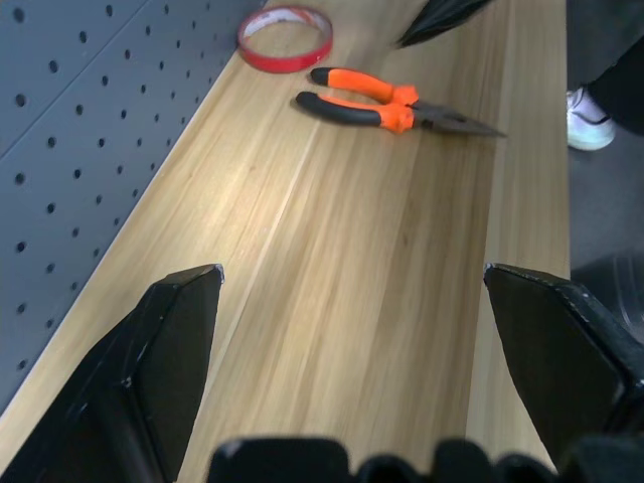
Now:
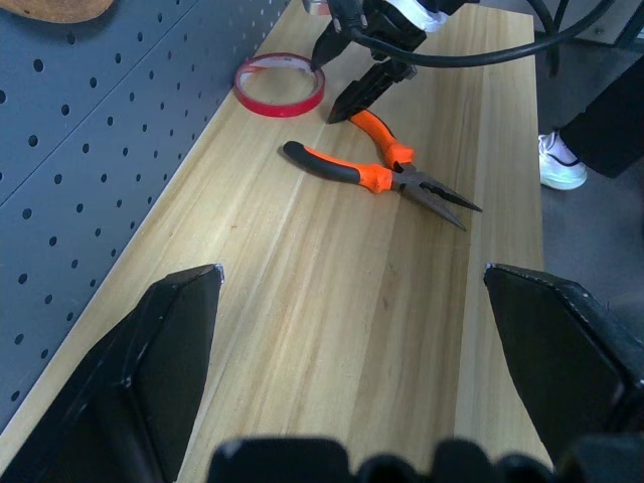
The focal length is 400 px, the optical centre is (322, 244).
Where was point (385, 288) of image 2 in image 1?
[405, 226]
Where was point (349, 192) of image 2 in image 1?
[368, 136]
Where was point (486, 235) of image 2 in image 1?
[509, 176]
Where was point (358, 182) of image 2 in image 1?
[379, 124]
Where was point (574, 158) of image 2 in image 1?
[602, 115]
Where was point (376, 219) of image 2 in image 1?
[396, 160]
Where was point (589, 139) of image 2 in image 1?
[620, 94]
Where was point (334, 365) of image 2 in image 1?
[354, 299]
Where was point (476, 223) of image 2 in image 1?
[499, 164]
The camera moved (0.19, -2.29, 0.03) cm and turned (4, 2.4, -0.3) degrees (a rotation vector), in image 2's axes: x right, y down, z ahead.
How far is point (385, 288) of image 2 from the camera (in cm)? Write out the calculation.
Match in image 1: (405, 226)
Lens distortion: small
Corrected for the turn = (405, 226) rotated by (-4, -2.4, 0.3) degrees = (388, 254)
Parallax in y = 254 - 288 = -34 px
Pixels from centre = 254 - 244 = 10 px
Depth = (focal length * move down - pixels from centre * move ahead) / parallax = (400 * (-2.29) - 10 * 0.03) / (-34) = (-916 - 0.3) / (-34) = -916.3 / (-34) = 26.9 cm
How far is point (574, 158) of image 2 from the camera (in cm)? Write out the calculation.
Match in image 1: (602, 115)
Lens distortion: small
Corrected for the turn = (602, 115) rotated by (-4, -2.4, 0.3) degrees = (573, 150)
Parallax in y = 150 - 158 = -8 px, too small to triangulate
Depth by eye ≈ 104.6 cm
